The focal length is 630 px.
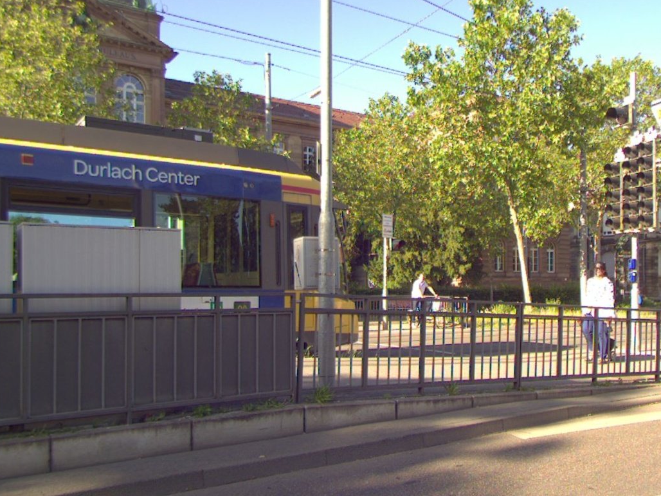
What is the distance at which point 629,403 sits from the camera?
701 centimetres

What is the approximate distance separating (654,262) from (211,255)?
68.0m

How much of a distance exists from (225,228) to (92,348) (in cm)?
569

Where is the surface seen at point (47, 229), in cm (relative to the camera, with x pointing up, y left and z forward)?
(12, 201, 462)

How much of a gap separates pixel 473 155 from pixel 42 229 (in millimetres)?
21543

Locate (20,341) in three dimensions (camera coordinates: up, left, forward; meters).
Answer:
(-0.62, 2.12, 4.41)

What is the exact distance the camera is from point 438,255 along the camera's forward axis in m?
48.5

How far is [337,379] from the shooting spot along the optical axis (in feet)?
22.4

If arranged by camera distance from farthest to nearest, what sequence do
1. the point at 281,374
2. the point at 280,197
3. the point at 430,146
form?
the point at 430,146 → the point at 280,197 → the point at 281,374

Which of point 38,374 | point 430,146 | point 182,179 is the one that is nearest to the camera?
point 38,374

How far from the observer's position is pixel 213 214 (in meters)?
10.8

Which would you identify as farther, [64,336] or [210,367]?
[210,367]

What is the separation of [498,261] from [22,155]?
4925 cm

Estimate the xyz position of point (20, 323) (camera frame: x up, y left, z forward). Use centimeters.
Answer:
(-50, 212, 441)

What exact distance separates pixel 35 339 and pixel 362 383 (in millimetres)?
3393

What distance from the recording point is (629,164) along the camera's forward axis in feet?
40.0

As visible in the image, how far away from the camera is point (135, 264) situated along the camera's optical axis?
4.95 meters

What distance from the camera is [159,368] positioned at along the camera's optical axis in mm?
4907

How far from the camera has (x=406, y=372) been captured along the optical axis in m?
7.65

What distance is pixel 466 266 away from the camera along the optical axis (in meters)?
49.5

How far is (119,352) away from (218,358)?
2.52 feet

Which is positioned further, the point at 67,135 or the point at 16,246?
the point at 67,135

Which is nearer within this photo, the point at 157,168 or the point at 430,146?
the point at 157,168
